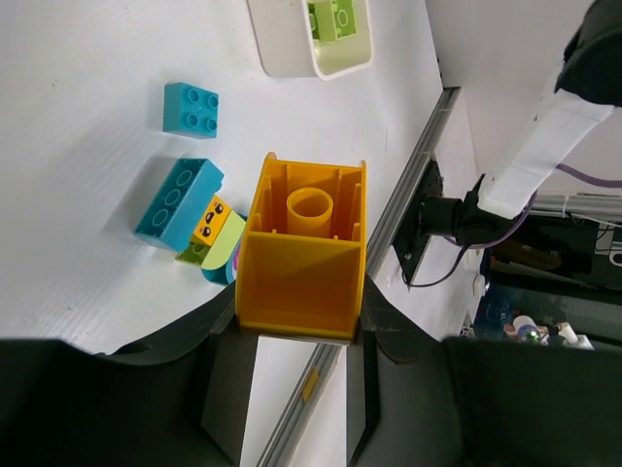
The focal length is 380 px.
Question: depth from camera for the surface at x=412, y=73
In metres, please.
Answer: Depth: 0.565 m.

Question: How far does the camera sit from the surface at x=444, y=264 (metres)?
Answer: The camera is 0.784 m from the surface at x=444, y=264.

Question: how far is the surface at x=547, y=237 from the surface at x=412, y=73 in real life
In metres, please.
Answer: That's roughly 3.954 m.

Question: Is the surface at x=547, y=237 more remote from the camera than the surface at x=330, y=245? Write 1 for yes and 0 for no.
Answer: 1

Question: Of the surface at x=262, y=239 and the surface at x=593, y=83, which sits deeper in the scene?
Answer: Probably the surface at x=593, y=83.

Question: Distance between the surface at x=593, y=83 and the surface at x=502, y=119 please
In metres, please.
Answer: It's about 0.449 m.

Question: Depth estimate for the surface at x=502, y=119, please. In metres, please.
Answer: The depth is 0.742 m.

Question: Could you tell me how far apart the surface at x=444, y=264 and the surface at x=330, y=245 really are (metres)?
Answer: About 0.737 m, straight-line.

